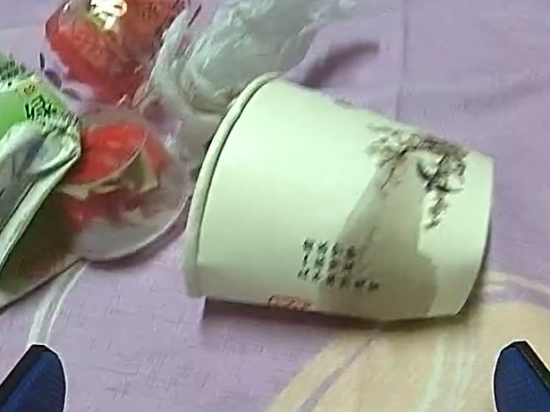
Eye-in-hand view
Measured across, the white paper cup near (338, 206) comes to 8.6 cm.
